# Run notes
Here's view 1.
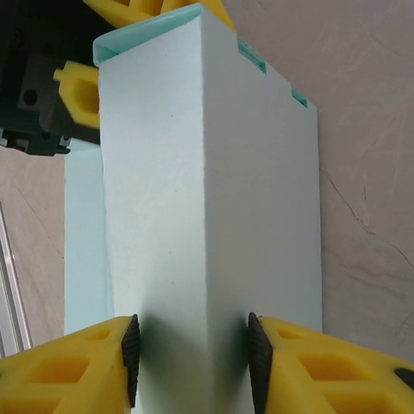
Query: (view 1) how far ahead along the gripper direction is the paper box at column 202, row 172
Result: Around 0.6 cm forward.
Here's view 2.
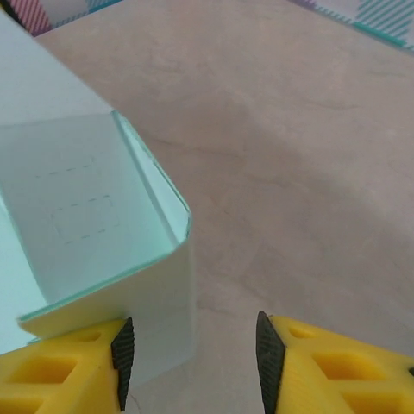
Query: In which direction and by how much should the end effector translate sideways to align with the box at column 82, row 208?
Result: Approximately 3.0 cm to the left.
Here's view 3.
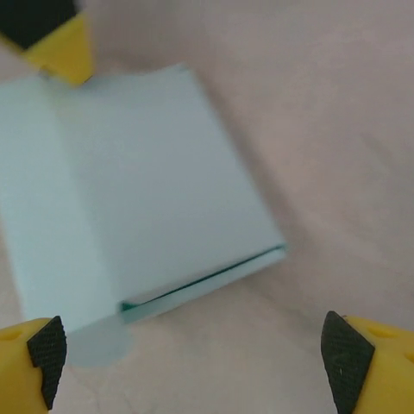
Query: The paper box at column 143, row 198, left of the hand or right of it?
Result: Looks like left.
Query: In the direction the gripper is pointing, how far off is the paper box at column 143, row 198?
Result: I'd say 9.8 cm.
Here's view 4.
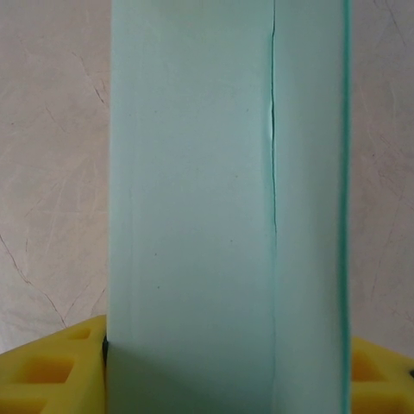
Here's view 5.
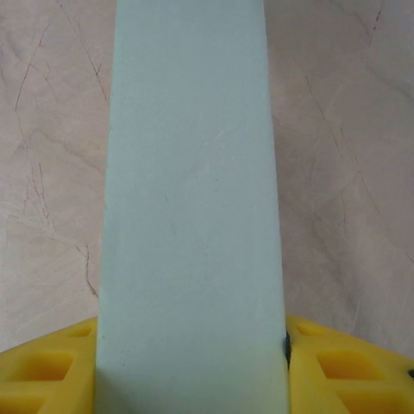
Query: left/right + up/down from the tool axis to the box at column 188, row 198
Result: It needs 0.1 cm to the left and 4.1 cm up.
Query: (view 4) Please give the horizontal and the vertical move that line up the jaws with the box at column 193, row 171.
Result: Move 0.1 cm to the left and 4.7 cm up to align with the box at column 193, row 171.
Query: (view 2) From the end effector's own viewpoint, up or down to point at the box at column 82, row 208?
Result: Direction: up.
